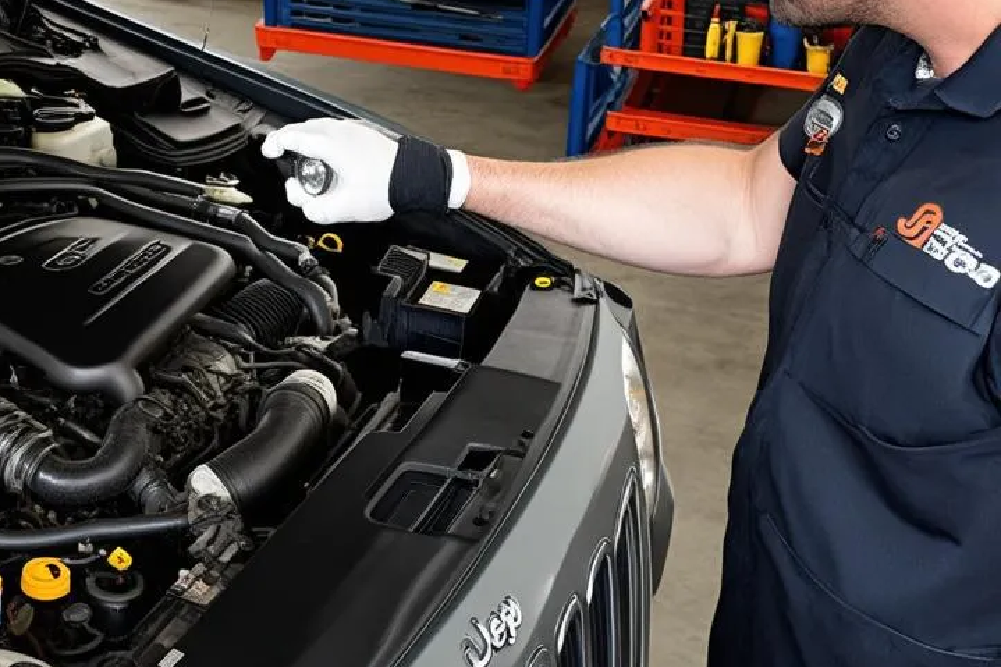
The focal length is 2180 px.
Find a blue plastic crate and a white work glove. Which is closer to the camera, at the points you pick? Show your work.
Blue plastic crate: pixel (421, 10), depth ≈ 428.6 cm
White work glove: pixel (369, 171), depth ≈ 214.2 cm
Depths: 214.2 < 428.6
Closer: white work glove
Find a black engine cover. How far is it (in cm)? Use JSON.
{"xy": [81, 297], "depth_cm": 211.3}
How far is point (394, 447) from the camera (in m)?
1.99
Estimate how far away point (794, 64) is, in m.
3.81
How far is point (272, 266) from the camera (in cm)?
224.6
